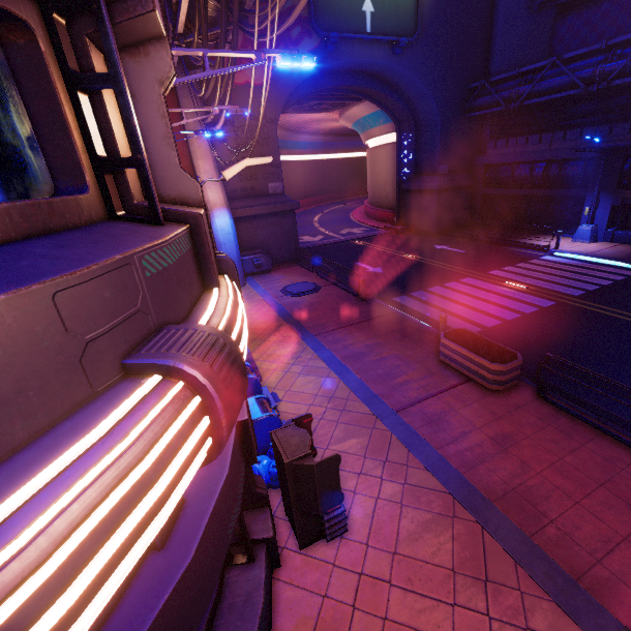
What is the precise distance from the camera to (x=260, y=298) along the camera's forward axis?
16.9m

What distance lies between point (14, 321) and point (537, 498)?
25.0ft

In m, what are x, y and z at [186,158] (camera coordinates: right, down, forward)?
(-8.07, -9.85, 20.89)

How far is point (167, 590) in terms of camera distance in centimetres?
247

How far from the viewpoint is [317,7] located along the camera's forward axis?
18.7 metres

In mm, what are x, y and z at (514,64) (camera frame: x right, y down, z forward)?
(14847, -18689, 24250)

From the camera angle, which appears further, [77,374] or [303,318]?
[303,318]

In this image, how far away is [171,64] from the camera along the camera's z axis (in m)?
3.08

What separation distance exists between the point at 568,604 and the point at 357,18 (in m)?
26.7

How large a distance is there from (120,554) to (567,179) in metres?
28.8

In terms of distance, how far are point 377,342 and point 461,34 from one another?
2566 centimetres

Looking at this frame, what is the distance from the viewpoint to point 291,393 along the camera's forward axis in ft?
30.9

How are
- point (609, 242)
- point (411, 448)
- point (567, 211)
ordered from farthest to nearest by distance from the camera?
point (567, 211) → point (609, 242) → point (411, 448)

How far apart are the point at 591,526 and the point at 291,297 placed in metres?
13.4

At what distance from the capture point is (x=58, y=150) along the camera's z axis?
2420 millimetres

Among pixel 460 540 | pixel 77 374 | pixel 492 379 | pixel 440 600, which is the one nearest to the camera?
pixel 77 374

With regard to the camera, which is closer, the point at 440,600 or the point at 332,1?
the point at 440,600

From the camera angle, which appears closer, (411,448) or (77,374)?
(77,374)

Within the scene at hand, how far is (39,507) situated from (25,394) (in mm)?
531

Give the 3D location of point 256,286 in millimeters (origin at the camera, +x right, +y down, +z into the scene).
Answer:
(-3360, -1677, 18840)

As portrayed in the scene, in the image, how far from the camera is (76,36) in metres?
2.50

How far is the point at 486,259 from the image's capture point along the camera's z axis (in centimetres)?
2015

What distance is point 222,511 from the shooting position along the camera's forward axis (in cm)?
325
